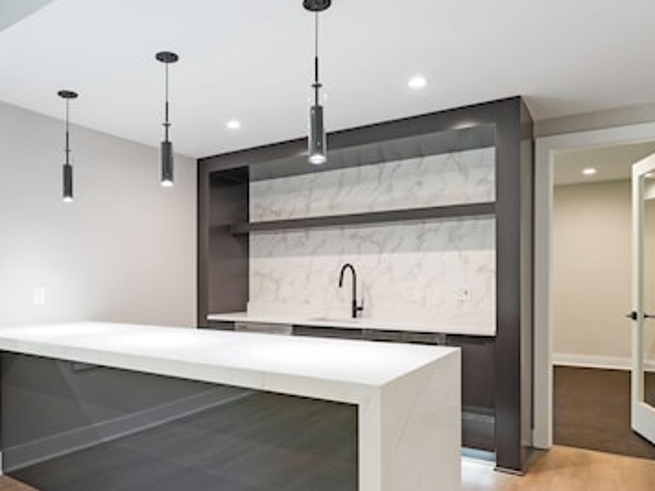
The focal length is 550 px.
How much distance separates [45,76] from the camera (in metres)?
2.91

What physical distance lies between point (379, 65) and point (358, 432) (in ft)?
6.54

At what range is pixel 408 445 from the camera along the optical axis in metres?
1.71

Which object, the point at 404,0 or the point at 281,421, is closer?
the point at 281,421

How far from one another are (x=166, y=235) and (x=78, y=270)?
0.94m

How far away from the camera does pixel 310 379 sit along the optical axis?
1.61 m

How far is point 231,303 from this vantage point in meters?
4.94

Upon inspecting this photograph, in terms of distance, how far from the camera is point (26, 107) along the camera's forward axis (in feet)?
11.1

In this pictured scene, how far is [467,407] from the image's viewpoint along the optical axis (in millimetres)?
3578

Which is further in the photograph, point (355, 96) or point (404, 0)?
point (355, 96)

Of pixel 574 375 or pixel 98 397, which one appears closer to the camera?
pixel 98 397

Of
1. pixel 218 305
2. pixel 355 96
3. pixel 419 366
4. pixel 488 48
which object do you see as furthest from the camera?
pixel 218 305

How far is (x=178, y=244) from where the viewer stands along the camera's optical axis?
4592mm

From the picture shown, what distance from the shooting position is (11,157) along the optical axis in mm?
3287

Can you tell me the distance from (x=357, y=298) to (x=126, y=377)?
8.11 feet

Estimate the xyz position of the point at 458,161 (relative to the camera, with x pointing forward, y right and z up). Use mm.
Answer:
(4262, 933, 597)

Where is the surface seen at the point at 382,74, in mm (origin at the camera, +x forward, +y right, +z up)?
(3082, 272, 895)

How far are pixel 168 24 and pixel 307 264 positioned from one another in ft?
8.98

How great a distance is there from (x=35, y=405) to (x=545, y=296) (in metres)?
3.35

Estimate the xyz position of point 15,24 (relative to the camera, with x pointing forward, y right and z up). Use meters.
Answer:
(2.35, -1.37, 0.96)

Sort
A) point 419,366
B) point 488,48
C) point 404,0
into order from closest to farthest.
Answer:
point 419,366, point 404,0, point 488,48

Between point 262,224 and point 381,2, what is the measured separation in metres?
2.65

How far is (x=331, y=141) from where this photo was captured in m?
4.11
